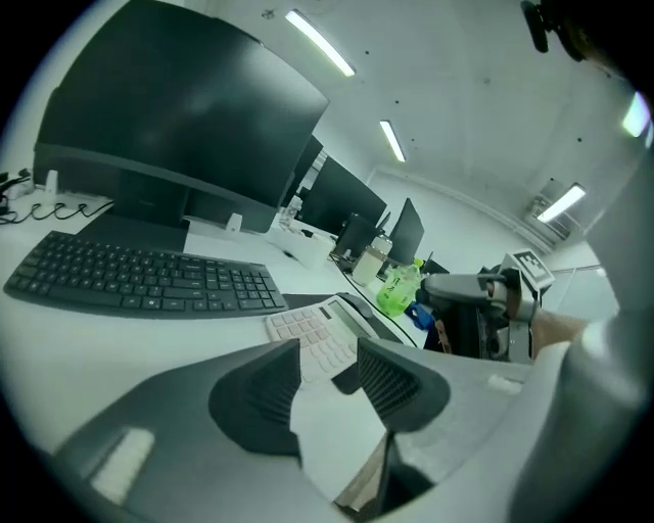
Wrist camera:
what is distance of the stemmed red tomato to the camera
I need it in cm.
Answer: stemmed red tomato not visible
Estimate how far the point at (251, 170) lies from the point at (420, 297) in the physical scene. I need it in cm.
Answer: 35.3
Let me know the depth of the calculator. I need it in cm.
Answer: 20.6
